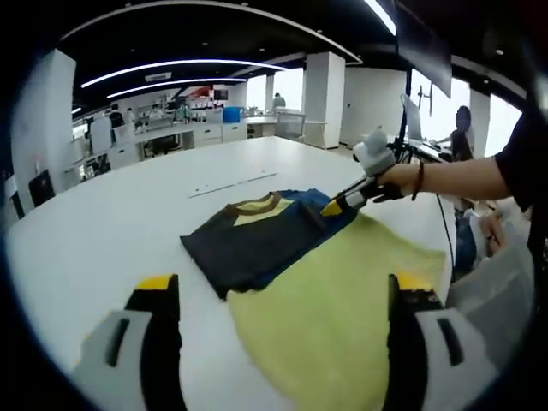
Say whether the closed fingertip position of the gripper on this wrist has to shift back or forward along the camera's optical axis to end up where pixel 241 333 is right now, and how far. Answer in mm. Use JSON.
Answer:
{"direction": "forward", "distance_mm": 38}

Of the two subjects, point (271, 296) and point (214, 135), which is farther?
point (214, 135)

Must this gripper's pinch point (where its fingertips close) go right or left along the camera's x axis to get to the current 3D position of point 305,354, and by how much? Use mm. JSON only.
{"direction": "right", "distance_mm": 28}

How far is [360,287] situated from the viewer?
22.6 cm

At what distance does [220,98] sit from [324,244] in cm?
564.2

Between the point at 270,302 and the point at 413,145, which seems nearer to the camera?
the point at 270,302

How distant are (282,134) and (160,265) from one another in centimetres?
282.8

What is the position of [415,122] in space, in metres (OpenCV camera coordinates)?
(0.720, -0.428, 0.702)

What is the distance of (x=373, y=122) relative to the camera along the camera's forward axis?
4266 mm

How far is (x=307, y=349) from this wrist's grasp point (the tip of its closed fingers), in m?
0.120

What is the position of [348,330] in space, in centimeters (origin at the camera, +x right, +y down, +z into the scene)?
(8.1, 15.6, 16.8)

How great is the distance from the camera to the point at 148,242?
273 mm

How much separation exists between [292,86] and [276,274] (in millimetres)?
6302

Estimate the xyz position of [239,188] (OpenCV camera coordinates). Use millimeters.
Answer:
(-117, -36, 493)

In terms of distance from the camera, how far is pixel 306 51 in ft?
12.043

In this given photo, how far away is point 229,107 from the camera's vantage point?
2458 millimetres

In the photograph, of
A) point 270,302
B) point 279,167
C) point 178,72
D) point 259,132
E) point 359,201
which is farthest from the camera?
point 178,72

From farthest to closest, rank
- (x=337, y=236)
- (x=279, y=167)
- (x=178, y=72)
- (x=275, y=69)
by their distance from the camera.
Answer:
1. (x=275, y=69)
2. (x=178, y=72)
3. (x=279, y=167)
4. (x=337, y=236)

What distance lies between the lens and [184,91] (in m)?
5.060

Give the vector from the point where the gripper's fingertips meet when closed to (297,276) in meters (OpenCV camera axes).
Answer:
(0.026, 0.058, 0.121)

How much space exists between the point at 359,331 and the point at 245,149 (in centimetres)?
88.9

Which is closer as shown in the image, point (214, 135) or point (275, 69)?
point (214, 135)

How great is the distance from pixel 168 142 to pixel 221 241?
3200 mm

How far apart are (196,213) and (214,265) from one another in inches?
6.88

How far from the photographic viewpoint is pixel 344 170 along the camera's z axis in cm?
67.5

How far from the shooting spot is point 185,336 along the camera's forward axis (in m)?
0.147

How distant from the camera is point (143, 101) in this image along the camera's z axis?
4.218 meters
